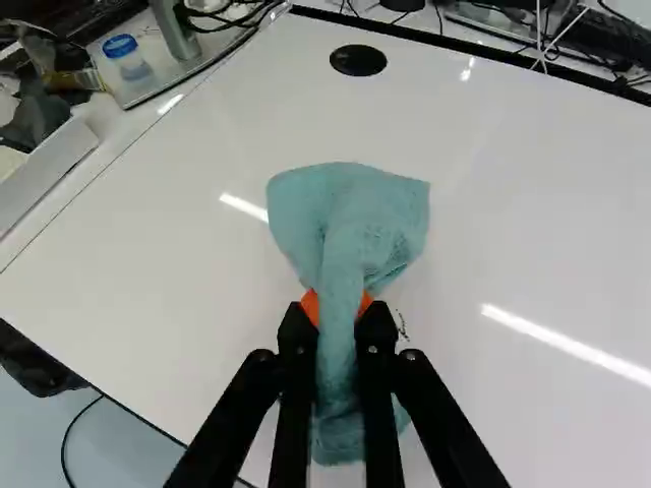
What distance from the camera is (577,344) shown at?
0.20 metres

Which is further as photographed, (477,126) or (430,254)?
(477,126)

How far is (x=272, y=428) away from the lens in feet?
0.57

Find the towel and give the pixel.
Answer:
[351,218]

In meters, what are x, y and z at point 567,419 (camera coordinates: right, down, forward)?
(0.173, 0.123, 0.175)

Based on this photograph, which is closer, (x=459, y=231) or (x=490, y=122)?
(x=459, y=231)

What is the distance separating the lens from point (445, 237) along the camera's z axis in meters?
0.24

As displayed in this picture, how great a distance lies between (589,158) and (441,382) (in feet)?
1.20

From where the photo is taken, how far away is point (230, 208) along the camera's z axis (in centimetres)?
25.5

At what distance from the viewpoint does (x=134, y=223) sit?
248 mm

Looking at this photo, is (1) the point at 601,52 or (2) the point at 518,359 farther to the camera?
(1) the point at 601,52

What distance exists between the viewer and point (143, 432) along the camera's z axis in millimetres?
791

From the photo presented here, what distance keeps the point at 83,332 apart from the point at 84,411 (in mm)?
1020

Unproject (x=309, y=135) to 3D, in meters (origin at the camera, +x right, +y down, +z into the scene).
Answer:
(-0.032, -0.148, 0.303)

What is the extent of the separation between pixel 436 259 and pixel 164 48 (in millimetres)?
647

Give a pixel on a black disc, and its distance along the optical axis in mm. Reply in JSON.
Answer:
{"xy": [358, 60], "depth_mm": 372}

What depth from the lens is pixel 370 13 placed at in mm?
428

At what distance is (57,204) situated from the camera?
31.5 centimetres

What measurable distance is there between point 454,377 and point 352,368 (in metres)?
0.12
